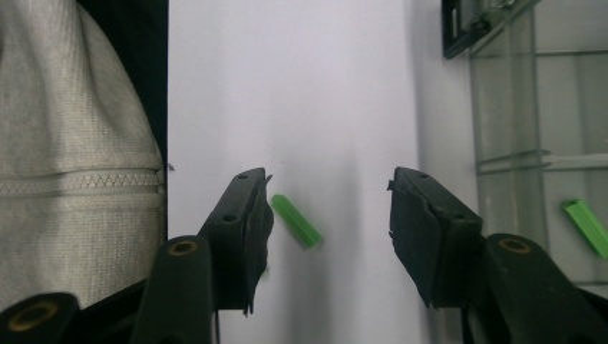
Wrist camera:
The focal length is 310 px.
how far is it the point at (559, 98) to the point at (76, 50)
Give it in centimeters. No need to be exact. Answer in a sentence. Answer: The actual distance between the point at (559, 98) and the point at (76, 50) is close to 23 centimeters.
checking depth order, the point at (235, 199) or the point at (76, 50) nearer the camera? Answer in a sentence. Answer: Weighing the point at (235, 199) against the point at (76, 50) for camera distance, the nearer is the point at (235, 199).
Distance of the point at (336, 237) from camera < 30 centimeters? (yes/no) Answer: Yes
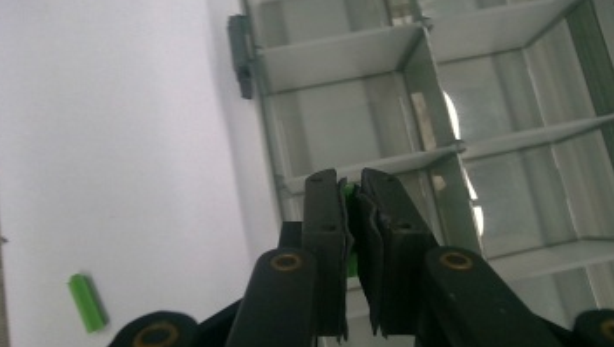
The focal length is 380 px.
how far is it the point at (327, 340) to the point at (13, 210)
Give it in centimeters. No need to be exact. Answer in a sentence. Answer: The actual distance between the point at (327, 340) and the point at (13, 210) is close to 15 centimeters.
Distance of the point at (494, 107) from camera < 34 centimeters? (yes/no) Answer: Yes
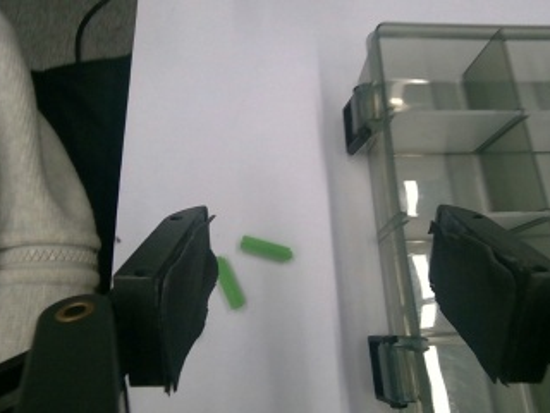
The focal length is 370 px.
how far is it the point at (337, 93) to the point at (531, 128)
Give it in centimeters. No need to be exact. Answer in a sentence. Answer: The actual distance between the point at (337, 93) and the point at (531, 128) is close to 10 centimeters.
Distance of the point at (330, 105) from camera < 9.7 centimeters? (yes/no) Answer: No
